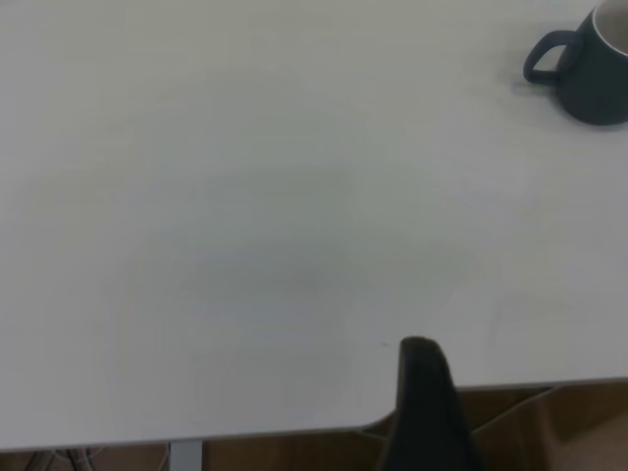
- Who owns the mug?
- I can't tell from the photo who owns the mug.
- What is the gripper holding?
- Nothing.
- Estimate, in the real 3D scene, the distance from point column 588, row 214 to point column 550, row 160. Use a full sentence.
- The straight-line distance between point column 588, row 214 and point column 550, row 160 is 6.1 centimeters.
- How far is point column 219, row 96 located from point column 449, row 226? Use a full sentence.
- The 3D distance between point column 219, row 96 and point column 449, row 226 comes to 25.1 centimeters.
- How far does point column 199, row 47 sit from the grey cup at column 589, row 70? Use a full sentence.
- Point column 199, row 47 lies at a distance from the grey cup at column 589, row 70 of about 36.4 centimeters.
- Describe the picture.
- A mostly bare white tabletop with a dark mug partly in view at the top right, and a dark gripper finger at the bottom edge.
